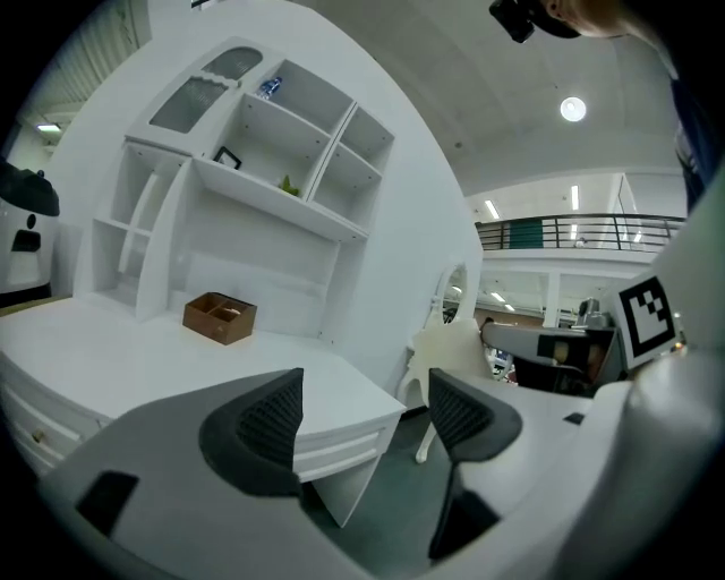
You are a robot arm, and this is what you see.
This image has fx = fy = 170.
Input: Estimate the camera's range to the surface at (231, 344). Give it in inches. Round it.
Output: The depth is 17 inches.
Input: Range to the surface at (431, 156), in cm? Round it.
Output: The surface at (431, 156) sits about 128 centimetres away.
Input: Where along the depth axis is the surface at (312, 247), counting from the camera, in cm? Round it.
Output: Depth: 82 centimetres.
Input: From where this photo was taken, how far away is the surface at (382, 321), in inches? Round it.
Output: Close to 43 inches.
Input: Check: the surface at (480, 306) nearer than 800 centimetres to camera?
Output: yes
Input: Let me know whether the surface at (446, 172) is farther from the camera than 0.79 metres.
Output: yes
